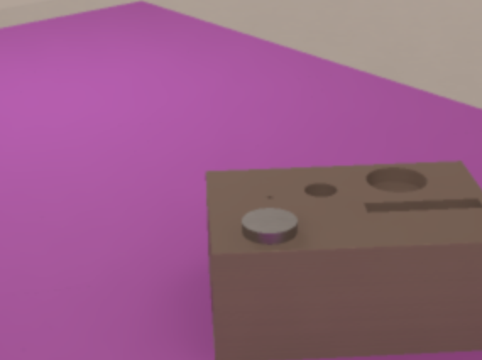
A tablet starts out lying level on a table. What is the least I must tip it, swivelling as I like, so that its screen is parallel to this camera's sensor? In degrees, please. 66
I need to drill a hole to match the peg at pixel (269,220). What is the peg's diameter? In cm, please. 3.3
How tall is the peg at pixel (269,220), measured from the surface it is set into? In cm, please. 0.7
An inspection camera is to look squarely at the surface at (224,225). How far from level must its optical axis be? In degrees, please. 90
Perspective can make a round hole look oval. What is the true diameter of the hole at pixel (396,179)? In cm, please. 4.0
